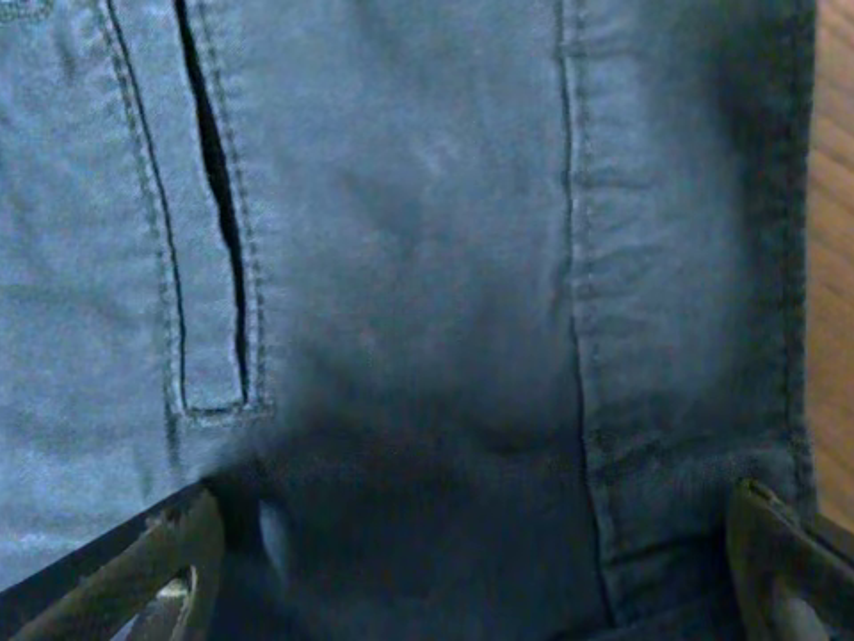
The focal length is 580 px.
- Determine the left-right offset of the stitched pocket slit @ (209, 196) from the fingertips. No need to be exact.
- 45 millimetres to the left to line up with the stitched pocket slit @ (209, 196).
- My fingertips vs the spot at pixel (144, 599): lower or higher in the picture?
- The fingertips are higher in the picture.
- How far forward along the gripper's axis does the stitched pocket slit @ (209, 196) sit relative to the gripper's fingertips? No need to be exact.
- Roughly 28 millimetres ahead of the tips.
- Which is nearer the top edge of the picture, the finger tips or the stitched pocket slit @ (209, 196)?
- The stitched pocket slit @ (209, 196) is nearer the top of the picture than the finger tips.
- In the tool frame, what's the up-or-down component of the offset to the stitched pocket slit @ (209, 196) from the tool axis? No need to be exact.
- 49 millimetres up.
